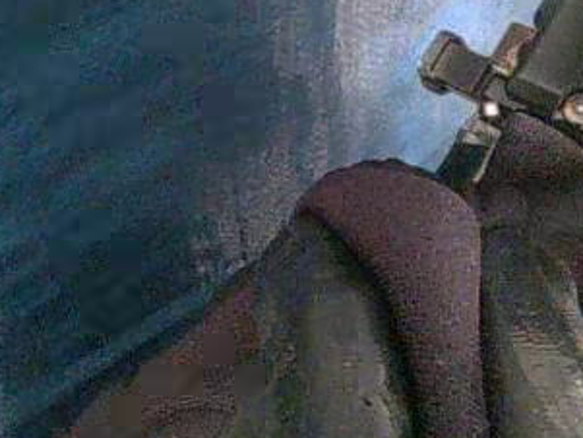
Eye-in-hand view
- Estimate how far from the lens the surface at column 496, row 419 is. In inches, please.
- Approximately 2.5 inches
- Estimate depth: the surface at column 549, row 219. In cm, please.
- Approximately 12.5 centimeters
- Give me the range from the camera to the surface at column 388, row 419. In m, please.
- Approximately 0.061 meters
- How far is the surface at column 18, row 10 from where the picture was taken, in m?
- Approximately 0.143 meters
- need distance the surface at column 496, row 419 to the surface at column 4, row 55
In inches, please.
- Approximately 5.0 inches
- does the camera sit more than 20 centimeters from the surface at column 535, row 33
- No
